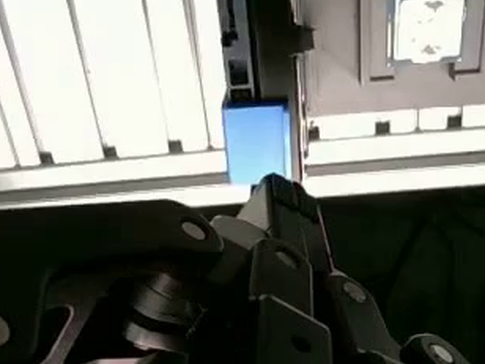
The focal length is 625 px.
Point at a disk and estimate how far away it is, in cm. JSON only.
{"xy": [255, 141], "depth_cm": 19.4}
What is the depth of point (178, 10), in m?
0.325
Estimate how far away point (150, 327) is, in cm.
11.2
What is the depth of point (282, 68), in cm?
18.5
